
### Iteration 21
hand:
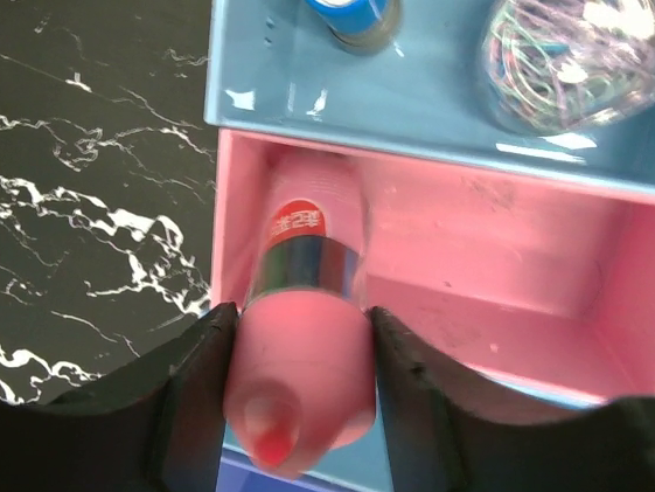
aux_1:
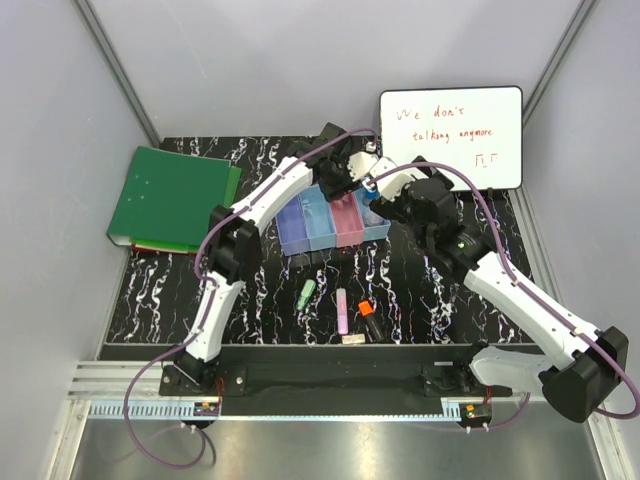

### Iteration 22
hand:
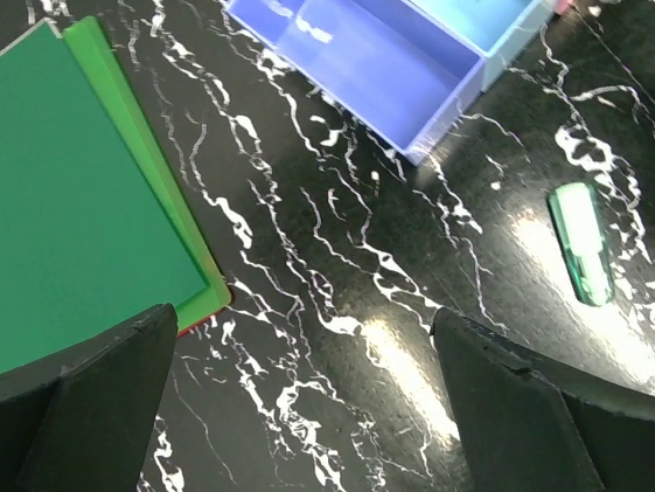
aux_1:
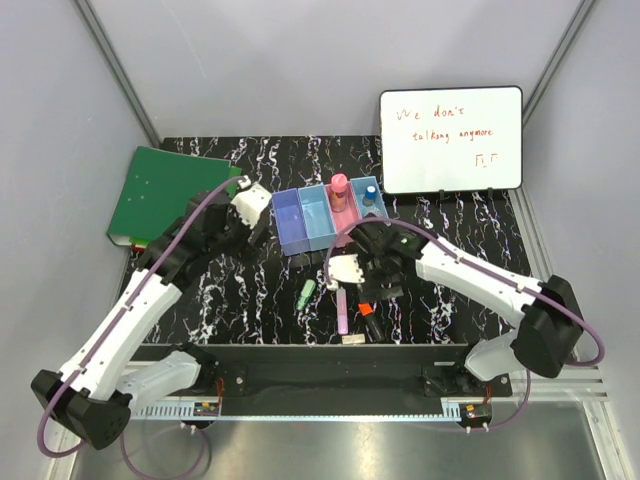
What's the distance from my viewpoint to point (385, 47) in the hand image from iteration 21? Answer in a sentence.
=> I'd say 20.5 cm.
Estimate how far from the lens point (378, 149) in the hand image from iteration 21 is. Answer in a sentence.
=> It's about 15.5 cm away.
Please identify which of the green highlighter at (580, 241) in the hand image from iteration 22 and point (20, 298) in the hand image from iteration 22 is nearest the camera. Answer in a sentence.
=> The green highlighter at (580, 241) in the hand image from iteration 22 is nearer the lens.
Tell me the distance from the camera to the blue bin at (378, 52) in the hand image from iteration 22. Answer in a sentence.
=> It's about 36.0 cm away.
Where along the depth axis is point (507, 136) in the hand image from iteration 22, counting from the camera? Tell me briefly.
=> Approximately 34.0 cm.
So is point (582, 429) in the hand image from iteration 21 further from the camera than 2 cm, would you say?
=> yep
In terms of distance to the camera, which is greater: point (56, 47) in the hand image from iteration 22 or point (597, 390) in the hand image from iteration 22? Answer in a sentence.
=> Point (56, 47) in the hand image from iteration 22 is farther.
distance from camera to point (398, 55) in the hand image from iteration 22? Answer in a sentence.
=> Its depth is about 35.6 cm.
